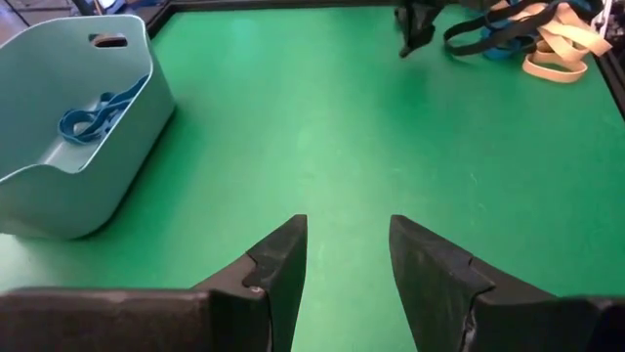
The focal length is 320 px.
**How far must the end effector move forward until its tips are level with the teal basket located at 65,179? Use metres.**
0.173 m

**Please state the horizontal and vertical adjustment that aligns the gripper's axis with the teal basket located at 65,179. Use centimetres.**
left by 24.0 cm and down by 4.3 cm

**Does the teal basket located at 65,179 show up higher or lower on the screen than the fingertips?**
higher

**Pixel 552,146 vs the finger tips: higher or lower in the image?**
higher

